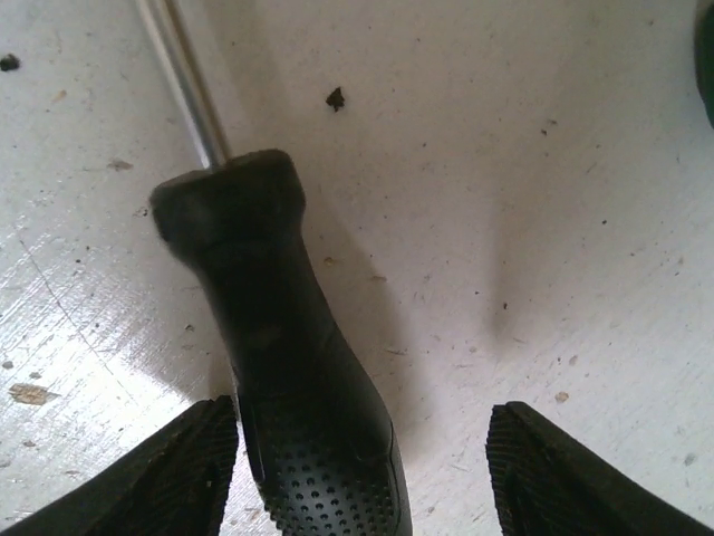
Per the wrist feed, pointing the jaws at the screwdriver at (x=279, y=335) needs a move up.
To line up with the screwdriver at (x=279, y=335), the gripper must shift left.
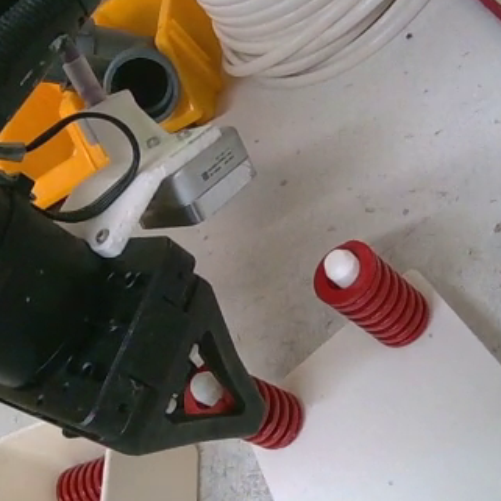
Per the wrist feed, pointing the jaws at the plate at (x=422, y=479) needs a move down.
To line up with the plate at (x=422, y=479), the gripper must shift right.
